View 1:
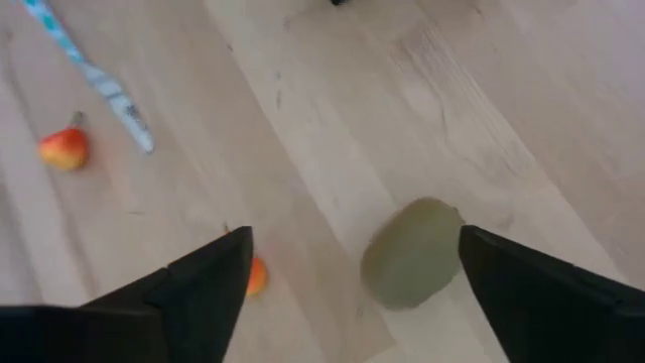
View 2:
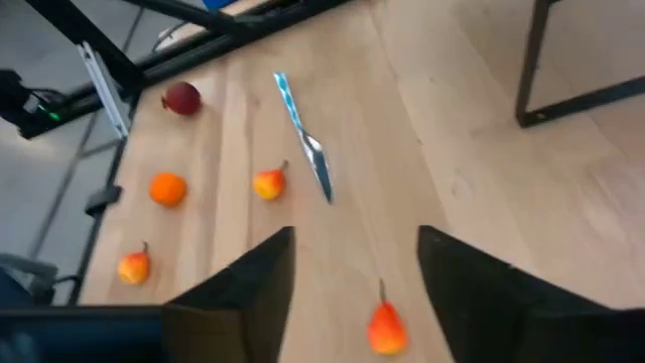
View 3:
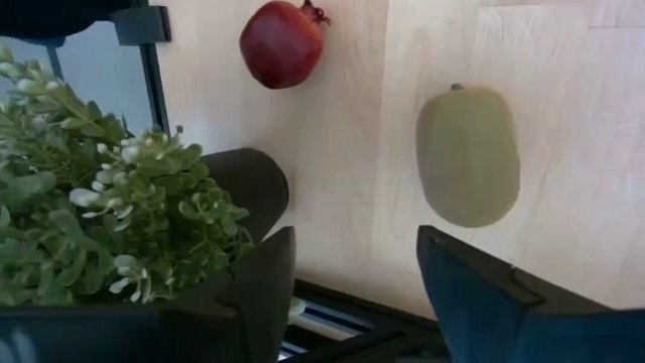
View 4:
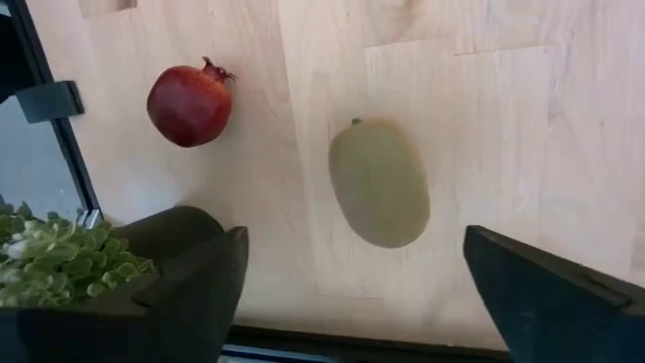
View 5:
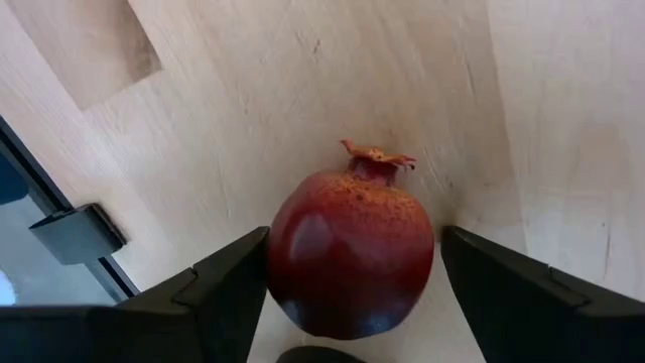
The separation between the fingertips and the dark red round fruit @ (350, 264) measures 3 cm.
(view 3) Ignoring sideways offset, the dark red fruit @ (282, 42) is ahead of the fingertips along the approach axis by 9 cm.
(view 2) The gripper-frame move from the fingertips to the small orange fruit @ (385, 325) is 3 cm right, 12 cm down and 8 cm forward.
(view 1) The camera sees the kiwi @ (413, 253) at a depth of 18 cm.
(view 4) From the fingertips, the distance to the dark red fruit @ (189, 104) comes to 13 cm.
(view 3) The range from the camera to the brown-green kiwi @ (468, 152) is 15 cm.
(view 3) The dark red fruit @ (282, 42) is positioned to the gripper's left.
